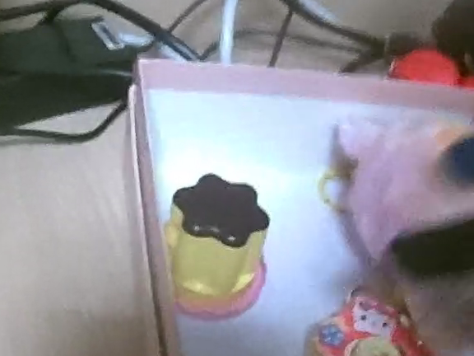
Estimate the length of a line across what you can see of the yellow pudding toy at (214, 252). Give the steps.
Real size ≈ 5.9 cm
Endpoints: (210, 317), (220, 177)
Size in pixels = √((220 − 210)² + (317 − 177)²) = 140 px
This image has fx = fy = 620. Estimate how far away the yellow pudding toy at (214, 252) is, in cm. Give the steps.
Distance from the camera = focal length × real size / size in pixels = 620 × 5.9 / 140 = 26.1 cm
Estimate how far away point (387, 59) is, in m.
0.416
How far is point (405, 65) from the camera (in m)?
0.395
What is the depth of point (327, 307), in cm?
28.5
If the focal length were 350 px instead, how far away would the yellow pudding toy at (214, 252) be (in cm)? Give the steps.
Distance from the camera = focal length × real size / size in pixels = 350 × 5.9 / 140 = 14.8 cm
